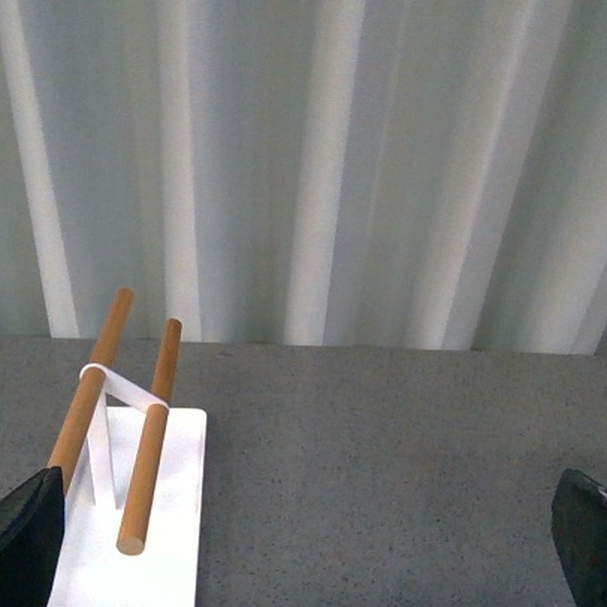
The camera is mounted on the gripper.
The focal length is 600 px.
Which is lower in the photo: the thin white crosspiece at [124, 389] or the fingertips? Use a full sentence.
The fingertips are lower in the photo.
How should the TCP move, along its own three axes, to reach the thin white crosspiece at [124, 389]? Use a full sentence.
It's 3.6 in to the left, 5.7 in down and 10.3 in forward in the gripper's frame.
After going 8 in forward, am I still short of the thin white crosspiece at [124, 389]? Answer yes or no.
yes
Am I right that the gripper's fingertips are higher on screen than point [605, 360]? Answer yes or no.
No.
